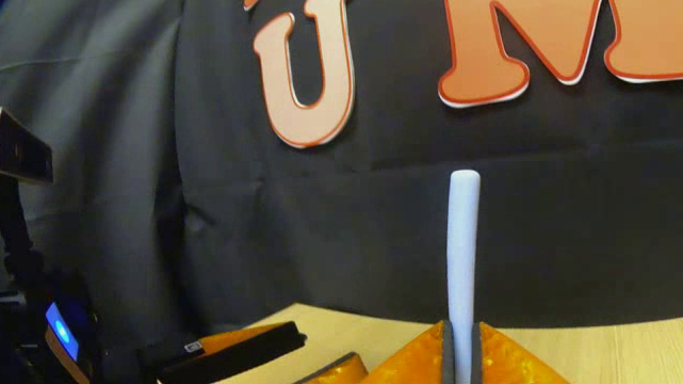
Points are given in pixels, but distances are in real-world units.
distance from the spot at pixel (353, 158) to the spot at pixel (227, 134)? ~396 millimeters
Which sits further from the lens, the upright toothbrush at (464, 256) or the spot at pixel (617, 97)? the spot at pixel (617, 97)
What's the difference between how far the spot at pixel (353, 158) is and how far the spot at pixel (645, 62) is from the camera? ~311 millimeters
